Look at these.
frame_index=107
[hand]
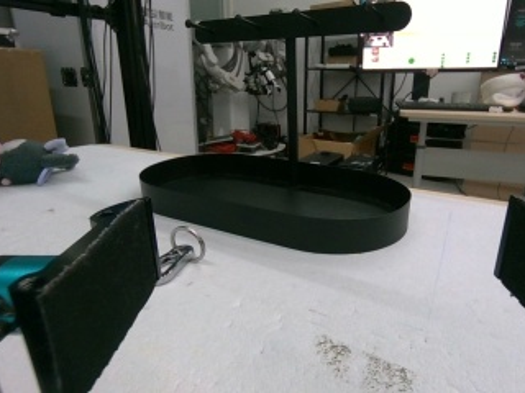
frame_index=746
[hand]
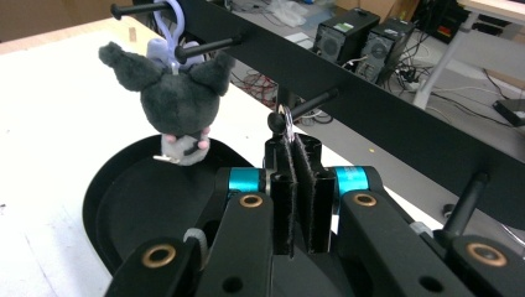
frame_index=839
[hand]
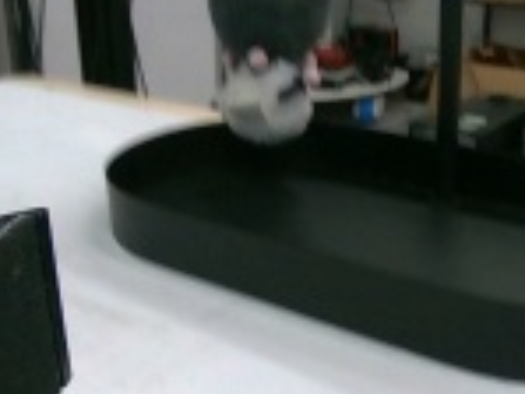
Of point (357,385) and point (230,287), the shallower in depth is point (357,385).
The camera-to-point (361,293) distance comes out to 27.9 centimetres.
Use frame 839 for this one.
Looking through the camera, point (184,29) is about 233.5 centimetres away.
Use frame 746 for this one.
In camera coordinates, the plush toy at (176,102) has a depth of 20.9 centimetres.
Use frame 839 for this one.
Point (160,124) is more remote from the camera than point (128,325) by 28.4 centimetres.
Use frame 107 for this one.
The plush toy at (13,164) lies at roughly 45.2 centimetres from the camera.
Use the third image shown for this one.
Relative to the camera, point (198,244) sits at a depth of 32.6 centimetres.
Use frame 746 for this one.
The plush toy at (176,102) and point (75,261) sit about 17.0 centimetres from each other.
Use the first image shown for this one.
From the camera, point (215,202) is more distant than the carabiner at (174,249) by 4.2 centimetres.
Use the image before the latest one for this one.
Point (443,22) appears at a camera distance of 219.2 centimetres.
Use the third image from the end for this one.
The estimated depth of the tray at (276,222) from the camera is 29.0 centimetres.
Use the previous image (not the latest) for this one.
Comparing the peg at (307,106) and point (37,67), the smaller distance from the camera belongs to the peg at (307,106).
